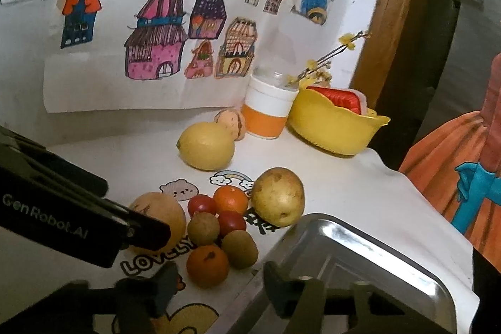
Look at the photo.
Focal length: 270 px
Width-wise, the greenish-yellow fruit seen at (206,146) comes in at 6.3 centimetres.
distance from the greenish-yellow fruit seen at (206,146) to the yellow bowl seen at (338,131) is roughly 25.3 centimetres
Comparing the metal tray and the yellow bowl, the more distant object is the yellow bowl.
